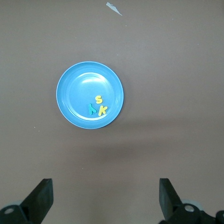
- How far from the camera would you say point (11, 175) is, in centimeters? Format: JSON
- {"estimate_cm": 60.5}
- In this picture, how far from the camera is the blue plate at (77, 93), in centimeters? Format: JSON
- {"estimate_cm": 54.9}
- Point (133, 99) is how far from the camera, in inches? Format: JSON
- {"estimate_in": 21.6}
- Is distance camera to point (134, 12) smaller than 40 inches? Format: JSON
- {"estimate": true}
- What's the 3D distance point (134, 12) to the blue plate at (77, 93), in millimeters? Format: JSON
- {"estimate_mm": 286}
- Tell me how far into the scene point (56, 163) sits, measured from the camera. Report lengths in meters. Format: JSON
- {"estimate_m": 0.591}
